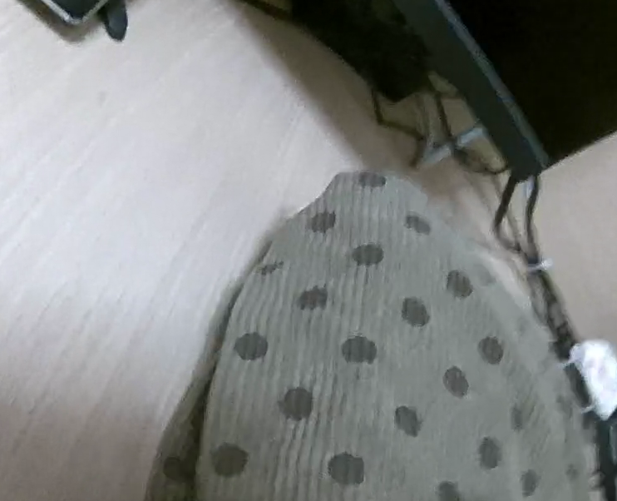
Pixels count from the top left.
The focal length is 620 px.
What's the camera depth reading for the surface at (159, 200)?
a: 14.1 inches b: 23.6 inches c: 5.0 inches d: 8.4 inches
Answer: d: 8.4 inches
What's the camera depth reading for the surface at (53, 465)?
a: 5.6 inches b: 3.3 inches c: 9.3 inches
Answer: a: 5.6 inches
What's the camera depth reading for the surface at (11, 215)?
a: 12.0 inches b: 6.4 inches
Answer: b: 6.4 inches
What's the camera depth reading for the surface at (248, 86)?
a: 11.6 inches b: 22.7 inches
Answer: a: 11.6 inches
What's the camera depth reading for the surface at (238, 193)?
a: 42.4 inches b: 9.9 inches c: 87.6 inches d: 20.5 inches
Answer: b: 9.9 inches
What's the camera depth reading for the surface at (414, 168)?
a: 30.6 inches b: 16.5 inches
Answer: b: 16.5 inches
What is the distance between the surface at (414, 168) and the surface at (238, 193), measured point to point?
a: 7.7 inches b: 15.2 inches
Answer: a: 7.7 inches
